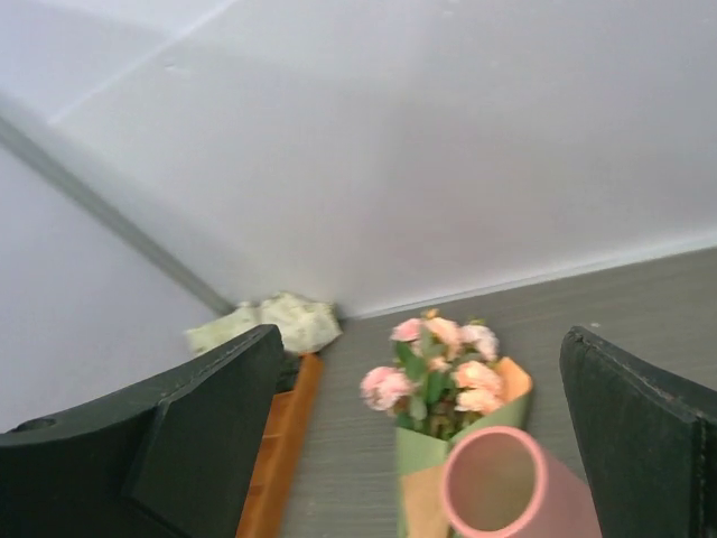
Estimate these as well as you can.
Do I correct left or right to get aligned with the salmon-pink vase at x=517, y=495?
right

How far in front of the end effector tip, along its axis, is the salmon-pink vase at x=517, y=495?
about 4.1 centimeters

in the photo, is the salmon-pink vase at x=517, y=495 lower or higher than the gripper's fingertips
lower

